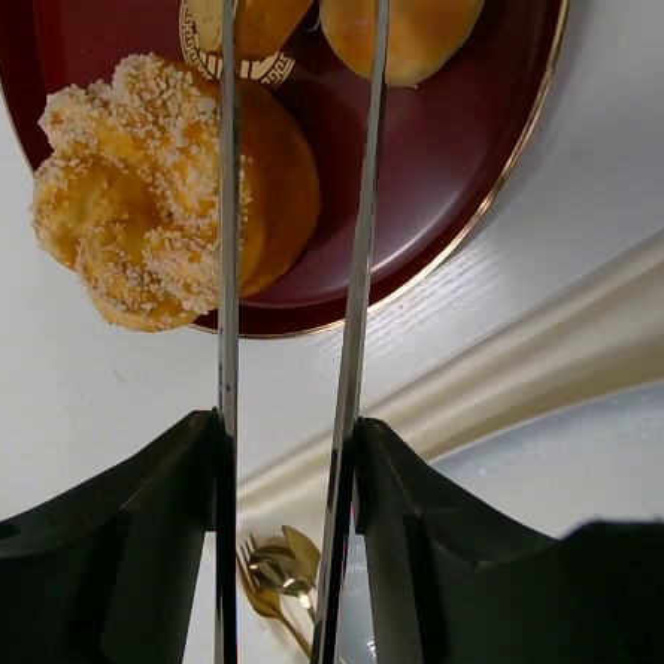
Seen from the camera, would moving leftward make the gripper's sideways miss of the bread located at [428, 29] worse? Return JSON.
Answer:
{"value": "yes"}
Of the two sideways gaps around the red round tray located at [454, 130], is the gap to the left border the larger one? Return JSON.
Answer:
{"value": "yes"}
